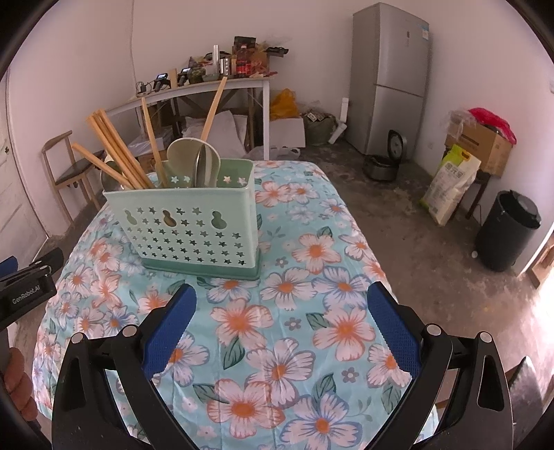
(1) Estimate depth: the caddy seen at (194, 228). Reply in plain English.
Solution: Close to 21.8 centimeters.
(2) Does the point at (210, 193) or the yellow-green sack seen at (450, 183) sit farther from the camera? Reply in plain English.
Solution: The yellow-green sack seen at (450, 183), by depth.
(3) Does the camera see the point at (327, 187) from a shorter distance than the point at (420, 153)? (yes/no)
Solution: Yes.
